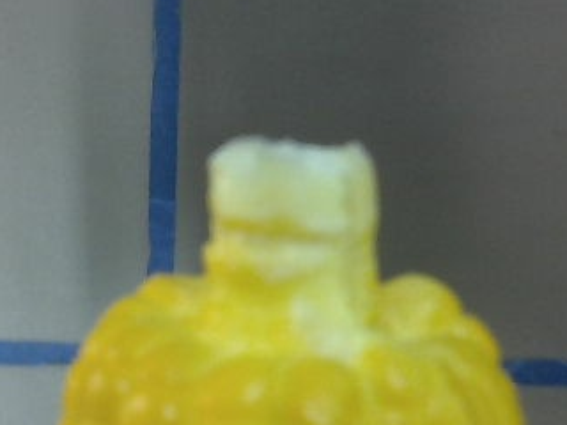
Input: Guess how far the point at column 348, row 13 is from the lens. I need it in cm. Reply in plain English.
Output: I'd estimate 30.6 cm.
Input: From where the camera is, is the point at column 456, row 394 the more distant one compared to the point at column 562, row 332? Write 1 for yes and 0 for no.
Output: 0
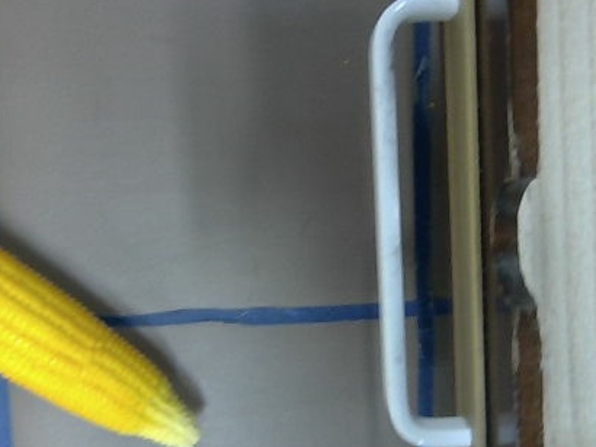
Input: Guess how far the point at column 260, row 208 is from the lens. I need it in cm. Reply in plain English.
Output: I'd estimate 38.8 cm.
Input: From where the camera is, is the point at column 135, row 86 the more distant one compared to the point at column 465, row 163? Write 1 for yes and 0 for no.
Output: 1
